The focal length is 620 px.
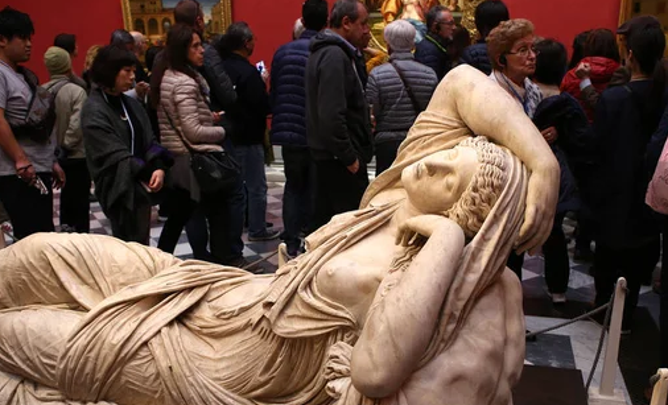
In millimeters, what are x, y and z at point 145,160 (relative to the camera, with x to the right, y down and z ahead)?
(-1134, -255, 3731)

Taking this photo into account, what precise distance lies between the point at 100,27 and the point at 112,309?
7.54m

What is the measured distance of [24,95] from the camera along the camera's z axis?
3735mm

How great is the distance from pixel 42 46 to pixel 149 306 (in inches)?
315

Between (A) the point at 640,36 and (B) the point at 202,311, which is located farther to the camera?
(A) the point at 640,36

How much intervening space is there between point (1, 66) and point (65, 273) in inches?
79.9

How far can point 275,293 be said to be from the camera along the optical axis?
2.03 m

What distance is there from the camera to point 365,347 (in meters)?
1.55

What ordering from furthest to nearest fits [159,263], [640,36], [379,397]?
[640,36]
[159,263]
[379,397]

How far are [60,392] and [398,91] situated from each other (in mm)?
2957

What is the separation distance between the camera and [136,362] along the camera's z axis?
2.04 metres

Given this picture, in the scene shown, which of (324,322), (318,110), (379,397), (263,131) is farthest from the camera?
(263,131)

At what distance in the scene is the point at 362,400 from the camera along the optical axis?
1565mm

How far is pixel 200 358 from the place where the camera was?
2.09m

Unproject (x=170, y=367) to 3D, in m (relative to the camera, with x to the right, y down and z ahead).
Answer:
(-0.53, 0.54, 2.03)

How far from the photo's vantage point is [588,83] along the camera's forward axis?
4.04 metres

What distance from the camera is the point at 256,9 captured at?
8.10 metres

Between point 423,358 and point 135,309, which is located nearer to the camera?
point 423,358

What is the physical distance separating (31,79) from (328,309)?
2903 mm

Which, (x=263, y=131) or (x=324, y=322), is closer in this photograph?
(x=324, y=322)

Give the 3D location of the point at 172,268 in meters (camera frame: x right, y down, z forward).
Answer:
(-0.60, 0.25, 2.31)

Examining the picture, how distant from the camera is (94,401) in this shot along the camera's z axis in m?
2.06

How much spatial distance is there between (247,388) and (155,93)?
252cm
